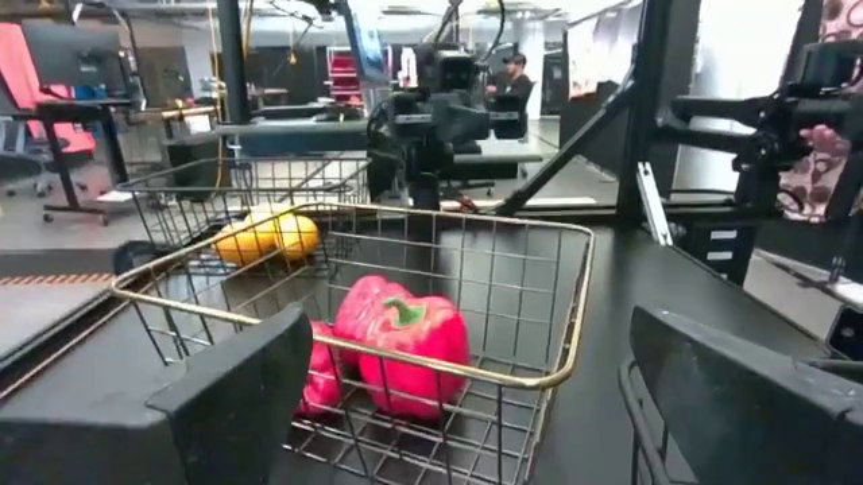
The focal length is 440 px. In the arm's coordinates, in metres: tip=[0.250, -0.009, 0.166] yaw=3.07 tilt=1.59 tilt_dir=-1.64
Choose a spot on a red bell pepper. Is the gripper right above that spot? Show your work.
Red bell pepper: at (421, 329)
Going straight down, the gripper lands: below the image
Gap right in the image ≈ -0.022 m
Gap up in the image ≈ 0.178 m
Image right, in the arm's axes = (cos(yaw), sin(yaw)) = (cos(3.07), sin(3.07)) = (-0.997, 0.072)
Image up, in the arm's axes = (-sin(yaw), cos(yaw)) = (-0.072, -0.997)
Move = gap right × image right + gap up × image up = -0.022 × (-0.997, 0.072) + 0.178 × (-0.072, -0.997) = (0.009, -0.179) m
Target = tip + move = (0.250, -0.009) + (0.009, -0.179) = (0.259, -0.188) m
Length of the move = √(0.009² + (-0.179)²) = 0.179 m
Lined up (within 0.02 m)? 0.179 ≥ 0.02, so no
